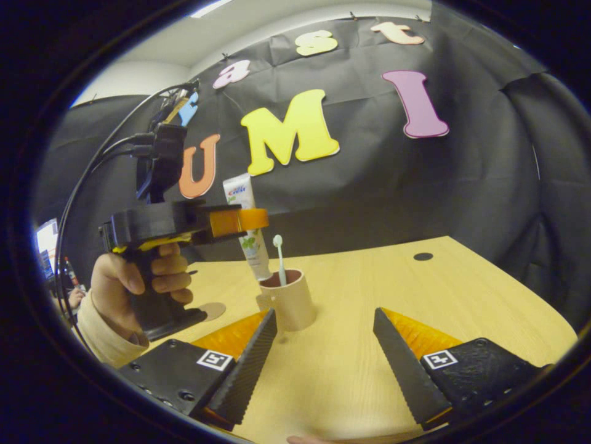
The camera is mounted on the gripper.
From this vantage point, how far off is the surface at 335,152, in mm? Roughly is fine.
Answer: That's 556 mm.
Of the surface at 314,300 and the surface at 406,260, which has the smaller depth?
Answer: I'd say the surface at 314,300.
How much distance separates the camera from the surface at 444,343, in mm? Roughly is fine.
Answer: 64 mm, roughly.
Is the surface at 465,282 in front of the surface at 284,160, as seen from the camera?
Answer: yes
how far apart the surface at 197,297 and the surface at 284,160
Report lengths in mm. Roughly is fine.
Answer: Best guess: 545 mm.
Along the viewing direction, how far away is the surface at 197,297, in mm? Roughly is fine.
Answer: The surface at 197,297 sits about 456 mm away.
